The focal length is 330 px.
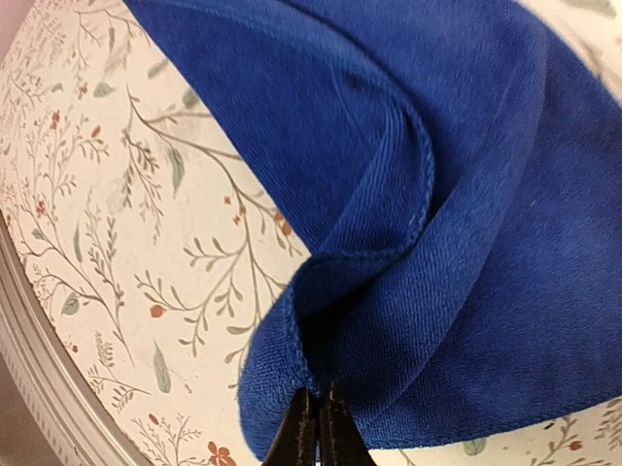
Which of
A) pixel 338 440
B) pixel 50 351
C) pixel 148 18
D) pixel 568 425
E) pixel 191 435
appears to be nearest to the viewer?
pixel 338 440

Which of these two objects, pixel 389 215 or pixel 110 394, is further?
pixel 110 394

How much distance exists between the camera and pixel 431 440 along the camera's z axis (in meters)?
0.108

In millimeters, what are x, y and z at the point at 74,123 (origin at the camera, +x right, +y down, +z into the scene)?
(-184, -83, 201)

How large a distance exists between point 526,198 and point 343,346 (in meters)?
0.083

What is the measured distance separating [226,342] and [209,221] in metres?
0.056

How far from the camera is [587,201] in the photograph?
0.305 ft

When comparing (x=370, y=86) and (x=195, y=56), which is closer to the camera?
(x=370, y=86)

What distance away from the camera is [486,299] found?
0.104 meters

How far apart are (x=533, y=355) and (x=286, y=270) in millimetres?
104

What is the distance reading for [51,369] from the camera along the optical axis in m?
0.202

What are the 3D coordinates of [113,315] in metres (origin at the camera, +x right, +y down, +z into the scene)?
(-0.121, 0.051, 0.172)

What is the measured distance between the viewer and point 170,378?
6.09 inches

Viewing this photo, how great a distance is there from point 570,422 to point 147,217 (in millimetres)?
225

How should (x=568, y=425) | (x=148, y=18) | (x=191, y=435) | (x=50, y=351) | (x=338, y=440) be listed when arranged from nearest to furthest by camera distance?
(x=338, y=440) → (x=568, y=425) → (x=191, y=435) → (x=148, y=18) → (x=50, y=351)

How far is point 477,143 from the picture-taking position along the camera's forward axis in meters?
0.107

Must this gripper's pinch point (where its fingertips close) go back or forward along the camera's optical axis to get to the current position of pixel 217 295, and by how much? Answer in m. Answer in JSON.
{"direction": "forward", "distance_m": 0.053}

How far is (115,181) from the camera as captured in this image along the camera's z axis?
0.176 m

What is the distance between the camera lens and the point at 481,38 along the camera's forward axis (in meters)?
0.106

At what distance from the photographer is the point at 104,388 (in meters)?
0.176

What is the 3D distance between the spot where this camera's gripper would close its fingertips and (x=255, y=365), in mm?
23

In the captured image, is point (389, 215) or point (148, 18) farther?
point (148, 18)

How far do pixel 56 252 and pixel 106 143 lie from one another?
0.096 metres

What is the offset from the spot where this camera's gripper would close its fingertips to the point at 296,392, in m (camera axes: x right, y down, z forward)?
(-0.006, -0.006, -0.006)

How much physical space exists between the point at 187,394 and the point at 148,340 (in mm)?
37

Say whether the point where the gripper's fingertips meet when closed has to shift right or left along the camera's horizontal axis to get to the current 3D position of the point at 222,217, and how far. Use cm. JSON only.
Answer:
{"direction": "left", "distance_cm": 4.3}

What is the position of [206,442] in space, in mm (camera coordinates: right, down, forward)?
(-57, 113, 146)
